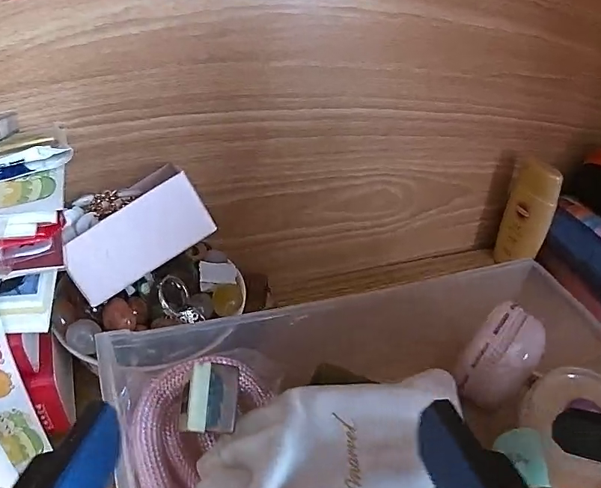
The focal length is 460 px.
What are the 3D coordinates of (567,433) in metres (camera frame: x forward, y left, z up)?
(0.126, -0.091, -0.061)

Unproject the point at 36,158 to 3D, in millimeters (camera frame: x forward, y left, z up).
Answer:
(166, 108, 38)

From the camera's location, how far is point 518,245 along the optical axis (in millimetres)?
381

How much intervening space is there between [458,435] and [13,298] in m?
0.167

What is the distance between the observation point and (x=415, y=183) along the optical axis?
356 mm

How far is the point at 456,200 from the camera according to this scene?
38.5cm

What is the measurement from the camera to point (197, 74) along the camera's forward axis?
0.813ft

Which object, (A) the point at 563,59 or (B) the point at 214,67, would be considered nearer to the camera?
(B) the point at 214,67

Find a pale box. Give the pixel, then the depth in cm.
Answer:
(139,235), 20.5 cm

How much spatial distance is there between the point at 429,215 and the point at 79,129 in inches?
10.94

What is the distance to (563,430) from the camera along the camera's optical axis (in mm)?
127

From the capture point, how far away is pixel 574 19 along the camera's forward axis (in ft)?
1.063

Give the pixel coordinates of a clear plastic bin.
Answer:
(554, 288)

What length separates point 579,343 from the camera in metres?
0.236

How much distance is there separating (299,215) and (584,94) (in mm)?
315

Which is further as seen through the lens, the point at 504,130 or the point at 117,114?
the point at 504,130

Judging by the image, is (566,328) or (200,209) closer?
(200,209)

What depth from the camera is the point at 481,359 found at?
232 mm

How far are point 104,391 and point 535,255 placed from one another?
370mm

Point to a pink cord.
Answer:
(166,444)
